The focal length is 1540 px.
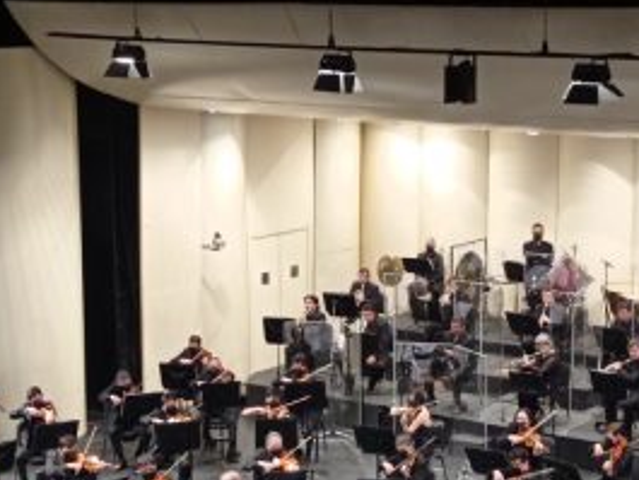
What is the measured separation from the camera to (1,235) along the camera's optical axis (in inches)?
631

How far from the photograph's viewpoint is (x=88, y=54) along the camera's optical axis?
15.6 meters

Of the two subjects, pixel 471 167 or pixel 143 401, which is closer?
pixel 143 401

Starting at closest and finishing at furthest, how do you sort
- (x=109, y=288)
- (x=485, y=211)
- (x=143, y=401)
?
(x=143, y=401), (x=109, y=288), (x=485, y=211)

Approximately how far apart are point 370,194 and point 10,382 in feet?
20.6

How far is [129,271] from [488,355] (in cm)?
410

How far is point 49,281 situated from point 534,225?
628 centimetres

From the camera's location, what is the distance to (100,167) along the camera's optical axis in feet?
54.9

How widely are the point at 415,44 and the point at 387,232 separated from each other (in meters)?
7.63

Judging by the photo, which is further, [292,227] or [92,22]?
[292,227]

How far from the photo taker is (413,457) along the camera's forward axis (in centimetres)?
1208

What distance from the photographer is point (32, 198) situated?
53.0 feet

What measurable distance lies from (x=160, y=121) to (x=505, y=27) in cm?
572

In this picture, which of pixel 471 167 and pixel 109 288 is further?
pixel 471 167

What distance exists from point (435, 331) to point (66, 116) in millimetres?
4523

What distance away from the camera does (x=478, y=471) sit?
11.6 meters

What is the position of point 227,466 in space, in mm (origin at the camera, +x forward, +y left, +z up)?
(15261, 903, -2243)

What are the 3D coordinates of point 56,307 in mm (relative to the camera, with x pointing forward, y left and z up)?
(16359, 2761, -712)

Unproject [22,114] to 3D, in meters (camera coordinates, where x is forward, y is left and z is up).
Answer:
(16.00, 3.04, 1.29)

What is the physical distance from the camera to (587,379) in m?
16.1

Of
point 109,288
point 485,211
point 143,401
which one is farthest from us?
point 485,211

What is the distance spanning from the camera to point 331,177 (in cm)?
1984

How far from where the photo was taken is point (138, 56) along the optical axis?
534 inches
